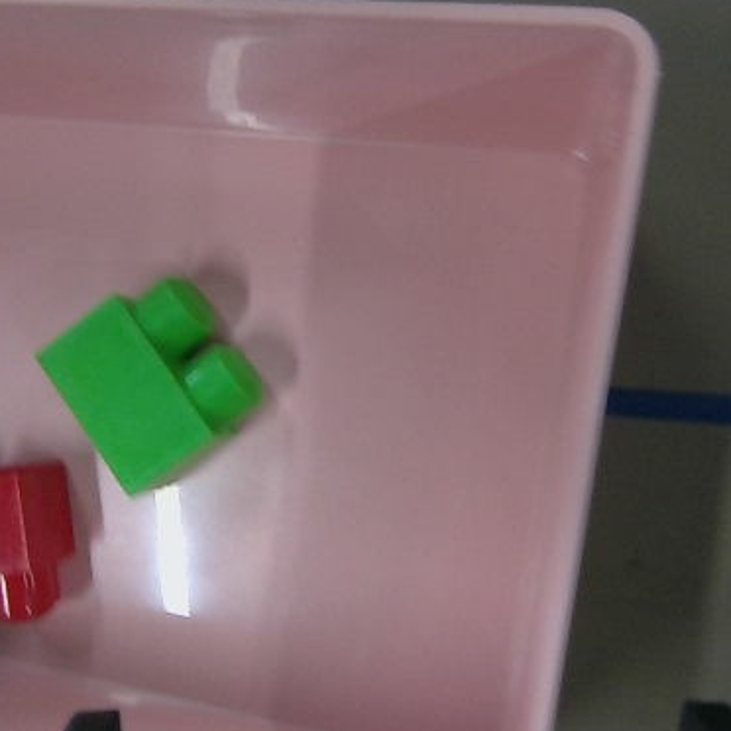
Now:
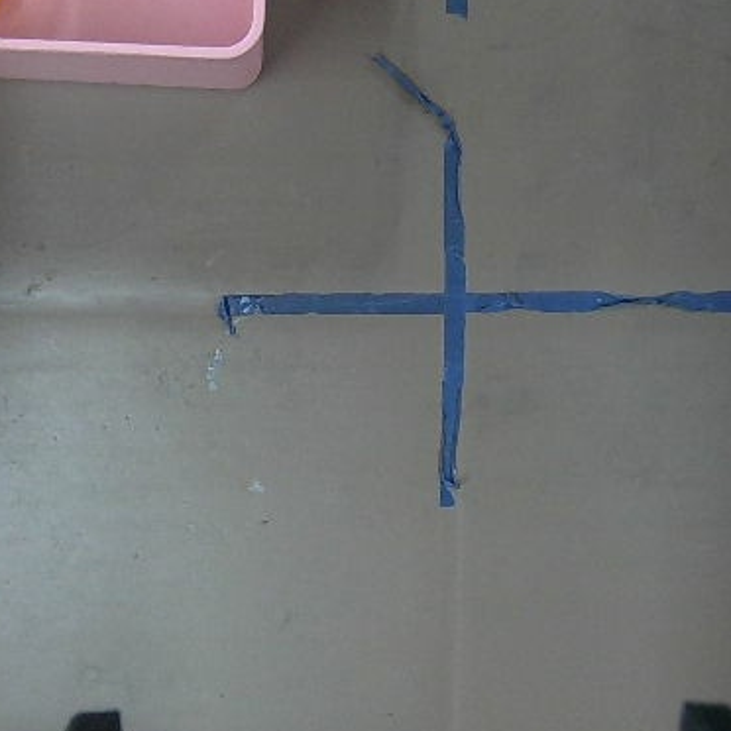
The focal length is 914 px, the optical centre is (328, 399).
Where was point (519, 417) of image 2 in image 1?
out of view
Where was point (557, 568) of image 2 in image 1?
out of view
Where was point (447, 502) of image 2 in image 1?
out of view
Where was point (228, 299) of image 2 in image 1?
out of view
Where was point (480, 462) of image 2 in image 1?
out of view
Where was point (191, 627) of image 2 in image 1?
out of view
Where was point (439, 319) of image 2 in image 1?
out of view
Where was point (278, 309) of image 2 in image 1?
out of view
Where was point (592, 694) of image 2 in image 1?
out of view
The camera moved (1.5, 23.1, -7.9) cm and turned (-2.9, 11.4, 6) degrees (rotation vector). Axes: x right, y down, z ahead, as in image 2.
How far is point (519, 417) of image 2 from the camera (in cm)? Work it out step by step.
Match in image 1: out of view, so can't triangulate
Depth ~ 45.4 cm
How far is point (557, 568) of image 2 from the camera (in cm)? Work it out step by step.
Match in image 1: out of view, so can't triangulate
Depth ~ 46.3 cm
